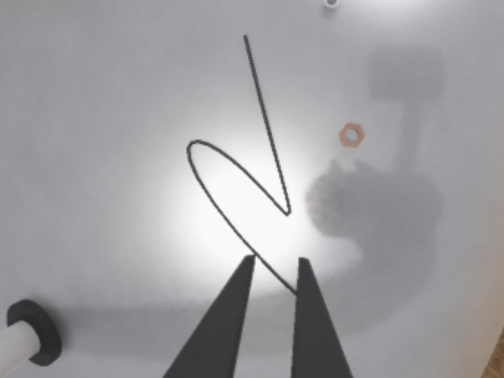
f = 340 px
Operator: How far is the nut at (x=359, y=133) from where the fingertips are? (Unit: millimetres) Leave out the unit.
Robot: 184
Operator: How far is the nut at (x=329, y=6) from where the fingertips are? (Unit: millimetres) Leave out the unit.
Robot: 246
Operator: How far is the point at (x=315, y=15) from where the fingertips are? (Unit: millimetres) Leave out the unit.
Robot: 246
